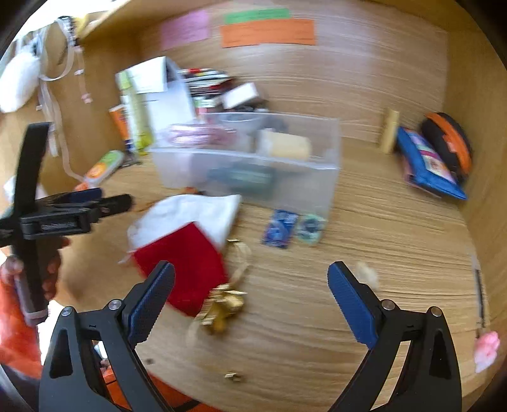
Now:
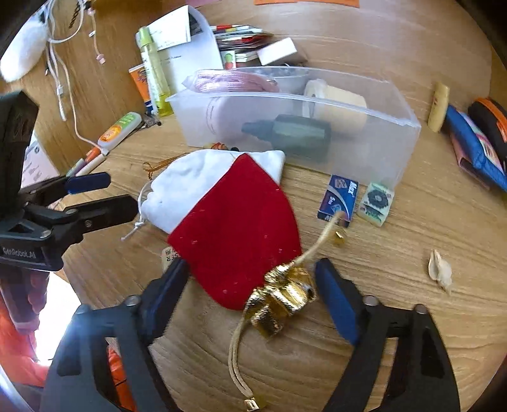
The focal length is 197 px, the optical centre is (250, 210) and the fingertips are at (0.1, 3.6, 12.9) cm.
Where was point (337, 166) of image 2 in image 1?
[281, 202]
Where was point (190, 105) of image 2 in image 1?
[166, 156]
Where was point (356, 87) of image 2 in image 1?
[304, 128]
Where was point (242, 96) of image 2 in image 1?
[205, 153]
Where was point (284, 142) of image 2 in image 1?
[240, 184]
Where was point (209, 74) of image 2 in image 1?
[181, 129]
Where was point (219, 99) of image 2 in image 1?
[188, 154]
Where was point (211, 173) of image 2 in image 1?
[181, 217]
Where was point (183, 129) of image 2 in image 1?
[161, 174]
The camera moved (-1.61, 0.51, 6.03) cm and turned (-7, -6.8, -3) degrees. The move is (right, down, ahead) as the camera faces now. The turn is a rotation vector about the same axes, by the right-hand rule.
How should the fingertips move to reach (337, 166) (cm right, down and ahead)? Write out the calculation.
Match in image 1: (281, 202)
Lens distortion: too large to triangulate
Depth ~ 16.0 cm
Right of the camera ~ 7.9 cm
Down from the camera ~ -3.9 cm
Offset = (right, down, depth) - fingertips = (7.9, -3.9, 16.0) - (0.1, 3.6, 12.9) = (7.8, -7.5, 3.1) cm
If I closed now, would that point be between the fingertips? no
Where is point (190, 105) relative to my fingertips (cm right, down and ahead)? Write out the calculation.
Match in image 1: (166, 156)
Lens distortion: too large to triangulate
Depth ~ 18.4 cm
Right of the camera ~ -6.4 cm
Down from the camera ~ -11.4 cm
Offset = (right, down, depth) - fingertips = (-6.4, -11.4, 18.4) - (0.1, 3.6, 12.9) = (-6.5, -15.0, 5.5) cm
If I closed now, would that point be between the fingertips? no
